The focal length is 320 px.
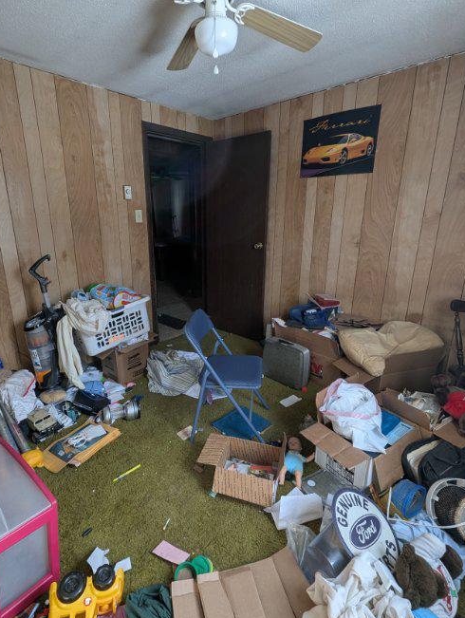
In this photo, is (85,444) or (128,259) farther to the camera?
(128,259)

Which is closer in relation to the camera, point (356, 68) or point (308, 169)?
point (356, 68)

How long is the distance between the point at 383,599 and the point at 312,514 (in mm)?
473

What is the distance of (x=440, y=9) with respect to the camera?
5.12ft

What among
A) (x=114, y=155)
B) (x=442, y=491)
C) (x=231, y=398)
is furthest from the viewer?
(x=114, y=155)

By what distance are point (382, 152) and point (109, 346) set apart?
2.49 metres

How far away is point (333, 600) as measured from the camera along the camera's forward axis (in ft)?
3.30

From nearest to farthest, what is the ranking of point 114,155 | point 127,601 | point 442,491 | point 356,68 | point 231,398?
point 127,601, point 442,491, point 231,398, point 356,68, point 114,155

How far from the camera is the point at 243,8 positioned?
1190 mm

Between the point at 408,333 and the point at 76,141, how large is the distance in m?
2.86

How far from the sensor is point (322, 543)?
1282 mm

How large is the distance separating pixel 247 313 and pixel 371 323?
1.32 m

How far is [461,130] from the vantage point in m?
2.09

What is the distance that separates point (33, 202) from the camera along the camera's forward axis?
88.4 inches

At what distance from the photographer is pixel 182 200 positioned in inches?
221

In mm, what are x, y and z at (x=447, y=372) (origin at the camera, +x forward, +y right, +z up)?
(2226, 1422, -420)

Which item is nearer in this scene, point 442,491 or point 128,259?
point 442,491

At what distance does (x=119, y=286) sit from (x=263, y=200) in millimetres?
1575

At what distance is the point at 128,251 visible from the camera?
9.60 feet

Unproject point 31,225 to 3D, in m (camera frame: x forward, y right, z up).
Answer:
(2.27, -1.49, 0.62)

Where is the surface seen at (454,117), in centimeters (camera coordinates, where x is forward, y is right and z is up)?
(210, 141, 123)

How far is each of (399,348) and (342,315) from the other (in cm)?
59

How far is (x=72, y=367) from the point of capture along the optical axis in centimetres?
225
